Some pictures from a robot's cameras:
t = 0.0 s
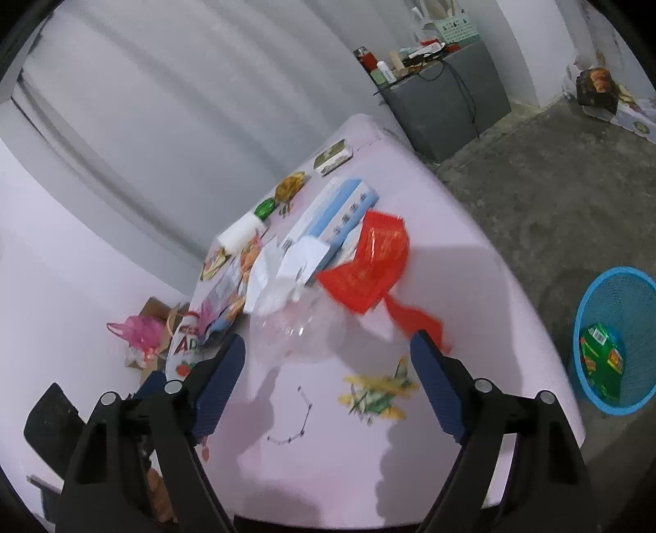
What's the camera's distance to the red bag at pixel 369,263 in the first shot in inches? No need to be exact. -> approximately 9 inches
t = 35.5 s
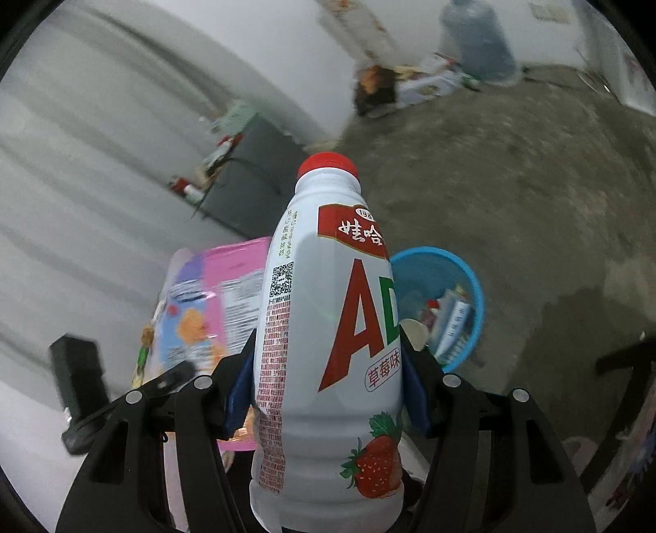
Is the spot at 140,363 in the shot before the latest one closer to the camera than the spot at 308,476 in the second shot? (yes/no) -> no
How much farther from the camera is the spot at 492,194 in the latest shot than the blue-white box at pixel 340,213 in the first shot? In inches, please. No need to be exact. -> 12 inches
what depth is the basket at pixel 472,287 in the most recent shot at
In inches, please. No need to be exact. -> approximately 14 inches
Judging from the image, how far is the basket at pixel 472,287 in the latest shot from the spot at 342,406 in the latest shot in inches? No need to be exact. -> approximately 15 inches
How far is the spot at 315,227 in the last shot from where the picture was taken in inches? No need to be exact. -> approximately 4 inches
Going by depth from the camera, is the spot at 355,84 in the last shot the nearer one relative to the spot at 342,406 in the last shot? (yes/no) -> no
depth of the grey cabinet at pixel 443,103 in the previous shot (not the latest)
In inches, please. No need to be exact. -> approximately 30 inches
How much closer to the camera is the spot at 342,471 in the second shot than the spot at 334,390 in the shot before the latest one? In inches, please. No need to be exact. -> 5 inches
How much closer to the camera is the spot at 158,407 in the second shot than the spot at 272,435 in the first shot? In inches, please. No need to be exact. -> 6 inches
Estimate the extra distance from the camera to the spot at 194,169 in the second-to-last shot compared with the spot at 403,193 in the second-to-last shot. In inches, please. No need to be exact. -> approximately 28 inches
